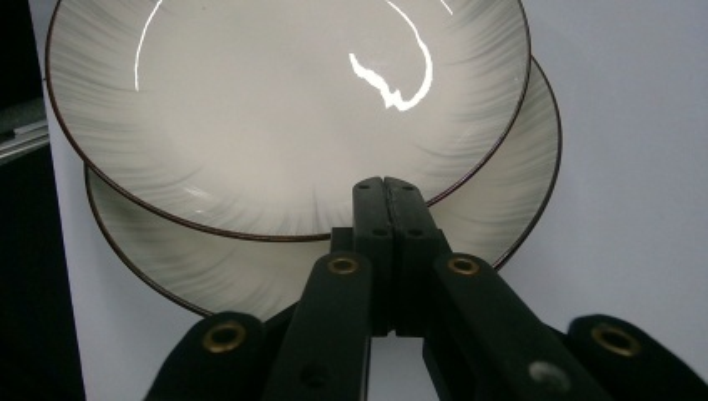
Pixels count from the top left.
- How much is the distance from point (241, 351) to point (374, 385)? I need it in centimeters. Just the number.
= 8.3
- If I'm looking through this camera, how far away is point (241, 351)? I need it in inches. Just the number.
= 2.1
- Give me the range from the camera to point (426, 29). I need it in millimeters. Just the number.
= 182
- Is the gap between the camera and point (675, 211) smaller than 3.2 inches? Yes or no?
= no
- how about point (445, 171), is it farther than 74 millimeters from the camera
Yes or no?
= yes
